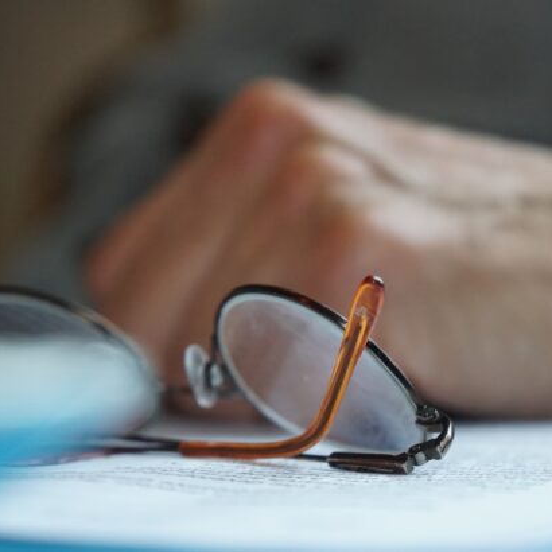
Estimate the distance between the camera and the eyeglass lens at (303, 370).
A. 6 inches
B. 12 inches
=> B
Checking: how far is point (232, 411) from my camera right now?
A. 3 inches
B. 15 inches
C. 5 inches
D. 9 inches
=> B
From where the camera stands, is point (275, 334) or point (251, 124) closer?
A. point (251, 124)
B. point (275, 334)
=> B
